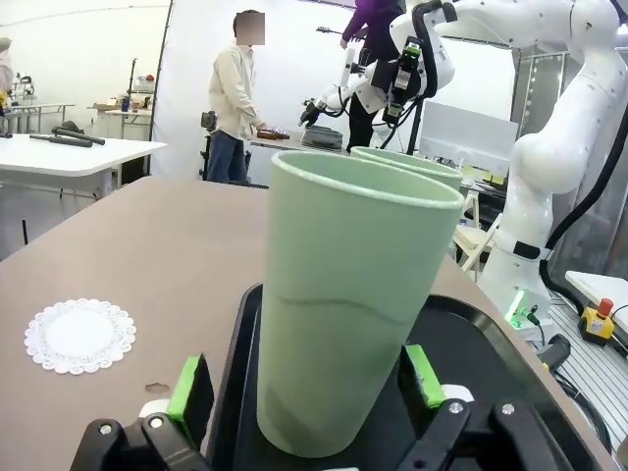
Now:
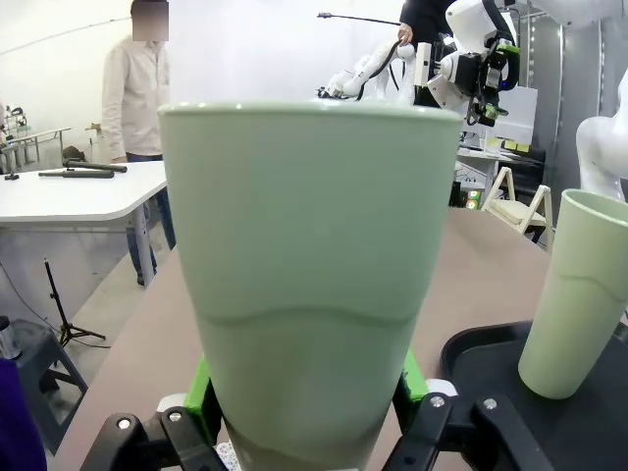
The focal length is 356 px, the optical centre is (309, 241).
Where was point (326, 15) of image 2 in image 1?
[324, 29]
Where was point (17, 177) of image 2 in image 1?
[10, 136]
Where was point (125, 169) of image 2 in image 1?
[103, 142]
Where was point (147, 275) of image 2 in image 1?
hidden
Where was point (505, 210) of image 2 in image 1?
[464, 235]
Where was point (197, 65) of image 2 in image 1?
[200, 61]
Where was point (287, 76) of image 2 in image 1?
[283, 84]
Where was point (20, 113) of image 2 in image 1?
[28, 81]
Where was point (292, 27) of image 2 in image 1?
[296, 38]
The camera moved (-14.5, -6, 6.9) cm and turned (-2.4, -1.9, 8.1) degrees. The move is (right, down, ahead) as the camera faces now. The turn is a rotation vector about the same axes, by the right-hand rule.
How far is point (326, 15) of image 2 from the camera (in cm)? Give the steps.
Same point in image 1: (324, 29)
Lens distortion: too large to triangulate
Estimated depth: about 201.5 cm
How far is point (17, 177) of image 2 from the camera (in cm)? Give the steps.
Same point in image 1: (10, 136)
Lens distortion: too large to triangulate
Estimated depth: about 105.2 cm
